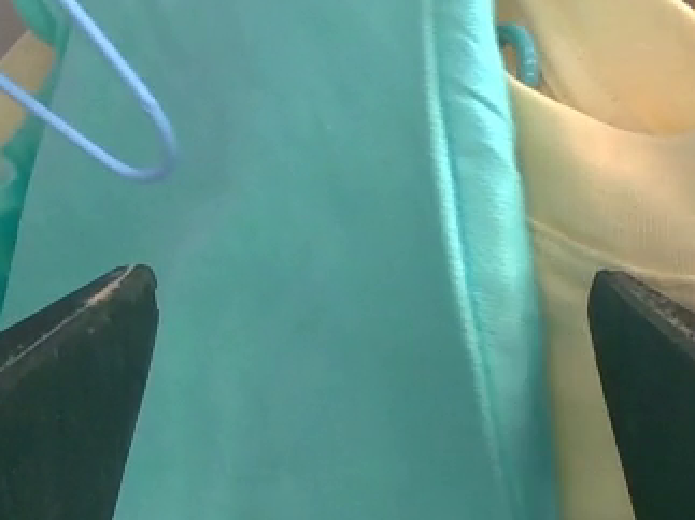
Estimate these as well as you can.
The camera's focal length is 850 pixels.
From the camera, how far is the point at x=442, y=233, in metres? 0.163 metres
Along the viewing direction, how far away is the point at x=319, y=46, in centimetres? 20.0 centimetres
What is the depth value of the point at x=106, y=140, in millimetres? 329 millimetres
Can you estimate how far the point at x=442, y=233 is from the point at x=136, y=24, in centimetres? 18.6 centimetres
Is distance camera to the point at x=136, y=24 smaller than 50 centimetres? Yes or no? yes
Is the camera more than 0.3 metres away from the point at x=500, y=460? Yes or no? no
